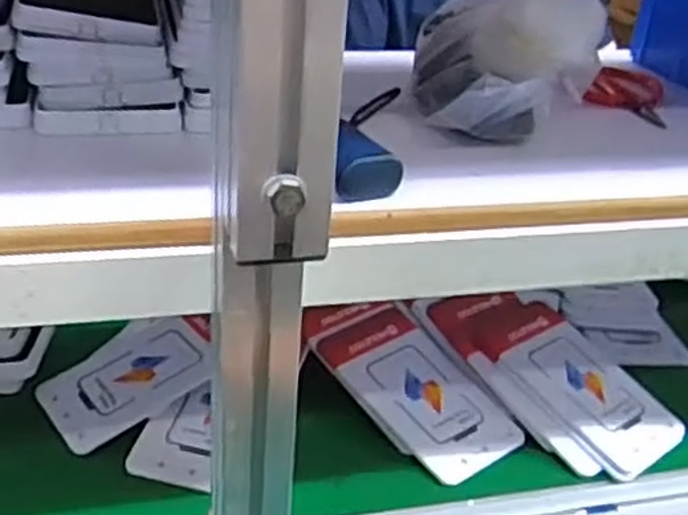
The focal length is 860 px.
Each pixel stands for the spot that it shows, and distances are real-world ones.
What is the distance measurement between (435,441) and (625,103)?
0.29 m

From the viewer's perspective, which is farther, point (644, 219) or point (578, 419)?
point (578, 419)

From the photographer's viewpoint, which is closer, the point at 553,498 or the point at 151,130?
the point at 151,130

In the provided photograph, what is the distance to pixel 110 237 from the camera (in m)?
0.42

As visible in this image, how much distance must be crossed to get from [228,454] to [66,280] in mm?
124

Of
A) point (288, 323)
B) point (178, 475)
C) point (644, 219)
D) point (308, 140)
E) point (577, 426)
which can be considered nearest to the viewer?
point (308, 140)

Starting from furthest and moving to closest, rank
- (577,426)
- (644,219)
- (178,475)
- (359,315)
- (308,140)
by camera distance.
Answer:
(359,315)
(577,426)
(178,475)
(644,219)
(308,140)

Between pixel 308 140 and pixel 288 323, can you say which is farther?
pixel 288 323

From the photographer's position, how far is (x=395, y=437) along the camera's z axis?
0.63 metres

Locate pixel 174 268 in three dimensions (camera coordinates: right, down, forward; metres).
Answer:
(-0.086, 0.005, 0.431)

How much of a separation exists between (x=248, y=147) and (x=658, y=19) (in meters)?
0.51

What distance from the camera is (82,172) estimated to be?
0.54 m

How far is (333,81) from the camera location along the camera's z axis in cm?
32.5

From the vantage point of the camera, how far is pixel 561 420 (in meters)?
0.65

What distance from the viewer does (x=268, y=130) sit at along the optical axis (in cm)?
33.1

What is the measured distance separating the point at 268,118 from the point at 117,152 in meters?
0.23

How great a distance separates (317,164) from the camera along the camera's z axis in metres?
0.34

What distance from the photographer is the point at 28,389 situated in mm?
653

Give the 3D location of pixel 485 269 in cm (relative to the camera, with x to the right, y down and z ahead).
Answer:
(7.9, 0.7, 48.0)

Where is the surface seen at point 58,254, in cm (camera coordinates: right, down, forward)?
(-14.1, -0.1, 42.0)

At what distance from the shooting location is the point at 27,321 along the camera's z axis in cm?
42.2

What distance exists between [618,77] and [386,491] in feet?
1.23

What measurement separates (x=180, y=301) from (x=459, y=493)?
0.27 metres
